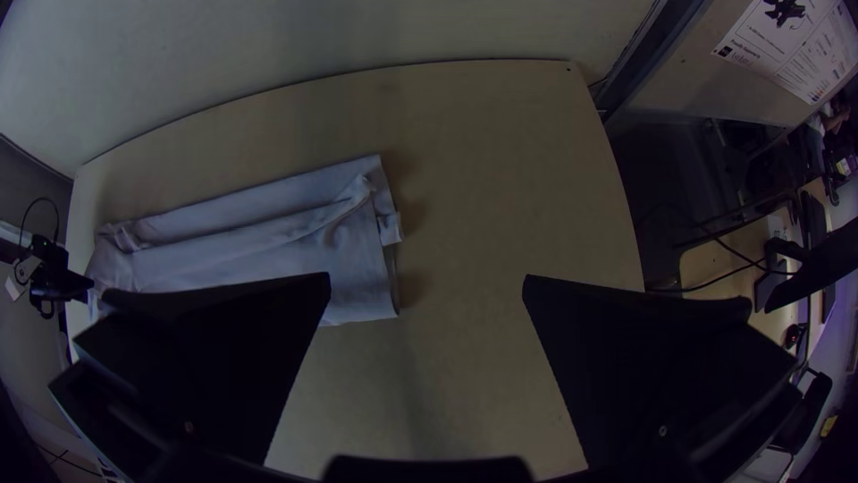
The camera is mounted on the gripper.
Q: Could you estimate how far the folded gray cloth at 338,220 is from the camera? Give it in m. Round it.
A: 0.35
